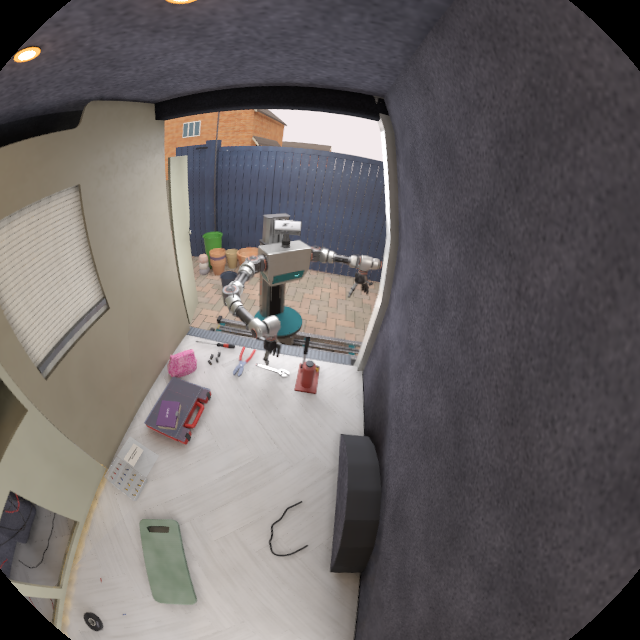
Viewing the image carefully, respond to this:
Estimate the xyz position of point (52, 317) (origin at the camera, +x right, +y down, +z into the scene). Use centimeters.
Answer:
(-88.6, -0.8, 45.7)

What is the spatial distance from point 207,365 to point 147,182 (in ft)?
3.385

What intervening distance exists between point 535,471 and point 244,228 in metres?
3.539

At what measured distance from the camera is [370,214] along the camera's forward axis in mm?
2870

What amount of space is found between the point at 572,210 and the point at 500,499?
34.6 centimetres

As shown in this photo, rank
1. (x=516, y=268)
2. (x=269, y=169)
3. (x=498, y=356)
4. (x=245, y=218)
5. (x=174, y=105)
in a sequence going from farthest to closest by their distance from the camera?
(x=245, y=218) → (x=269, y=169) → (x=174, y=105) → (x=498, y=356) → (x=516, y=268)

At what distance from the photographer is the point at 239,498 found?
30.59 inches

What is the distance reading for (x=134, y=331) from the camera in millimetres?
928

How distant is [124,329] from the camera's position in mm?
853

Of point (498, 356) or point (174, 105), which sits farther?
point (174, 105)

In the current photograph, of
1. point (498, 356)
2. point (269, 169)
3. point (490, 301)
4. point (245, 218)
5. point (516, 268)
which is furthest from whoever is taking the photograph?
point (245, 218)

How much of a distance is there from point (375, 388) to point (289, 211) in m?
2.608

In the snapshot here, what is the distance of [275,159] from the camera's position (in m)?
2.531

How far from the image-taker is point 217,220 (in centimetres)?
306.8

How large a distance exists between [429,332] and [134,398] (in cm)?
132.5

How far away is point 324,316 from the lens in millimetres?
2677

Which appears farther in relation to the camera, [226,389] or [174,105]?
[226,389]

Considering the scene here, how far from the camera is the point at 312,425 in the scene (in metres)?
1.120

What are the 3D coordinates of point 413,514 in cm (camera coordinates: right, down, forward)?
(24.0, 50.0, 45.5)

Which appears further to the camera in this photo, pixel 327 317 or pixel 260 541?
pixel 327 317

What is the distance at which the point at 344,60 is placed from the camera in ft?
1.170

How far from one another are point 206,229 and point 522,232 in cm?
367.2

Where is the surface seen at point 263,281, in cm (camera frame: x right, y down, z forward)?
(-45.3, -30.8, 190.6)
